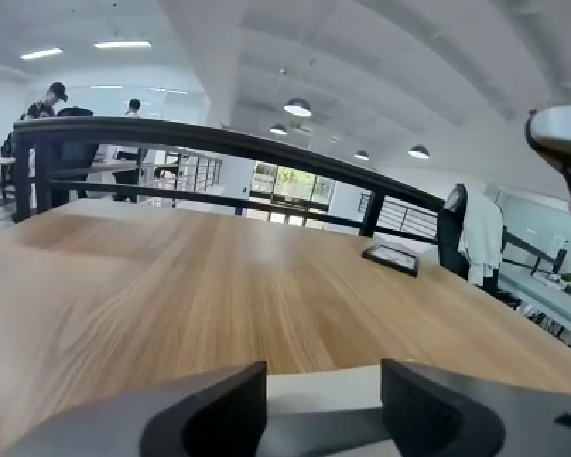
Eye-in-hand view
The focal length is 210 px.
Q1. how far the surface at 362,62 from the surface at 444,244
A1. 434cm.

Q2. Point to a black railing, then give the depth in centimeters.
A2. 156,137, 68cm

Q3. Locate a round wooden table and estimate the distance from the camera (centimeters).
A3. No round wooden table visible.

